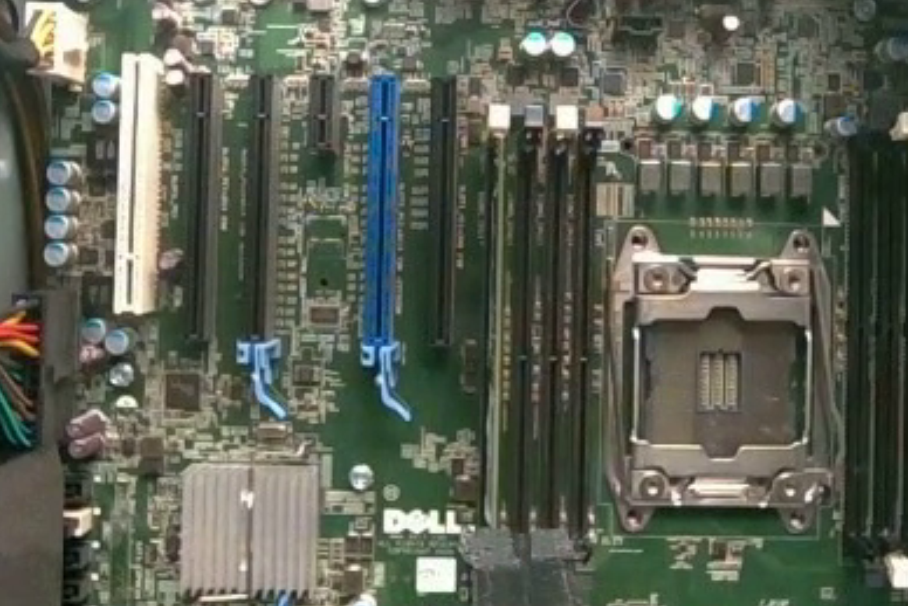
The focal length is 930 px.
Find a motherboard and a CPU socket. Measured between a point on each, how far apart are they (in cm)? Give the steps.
Motherboard: pixel (452, 256), depth ≈ 31.5 cm
CPU socket: pixel (721, 389), depth ≈ 31.5 cm
Difference across the image ≈ 10.3 cm
Depth difference = 31.5 - 31.5 = 0.0 cm
Straight-line distance = sqrt(difference across the image^2 + depth difference^2) = sqrt(10.3^2 + 0.0^2) = 10.3 cm
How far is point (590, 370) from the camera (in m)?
0.316
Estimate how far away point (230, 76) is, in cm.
31.9
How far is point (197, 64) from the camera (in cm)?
32.0
